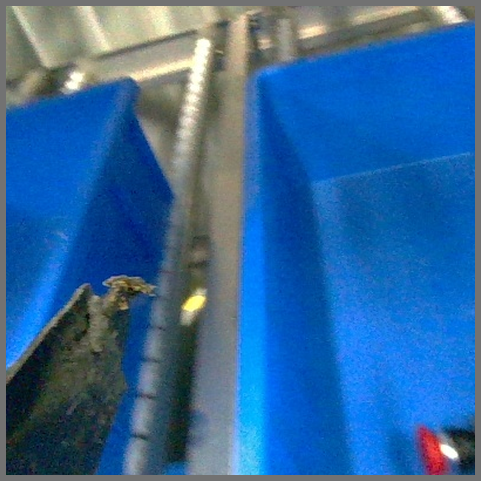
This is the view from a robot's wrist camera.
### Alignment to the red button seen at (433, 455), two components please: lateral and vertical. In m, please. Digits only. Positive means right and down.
(0.098, 0.235)

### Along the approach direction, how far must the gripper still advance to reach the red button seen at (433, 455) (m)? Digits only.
0.107

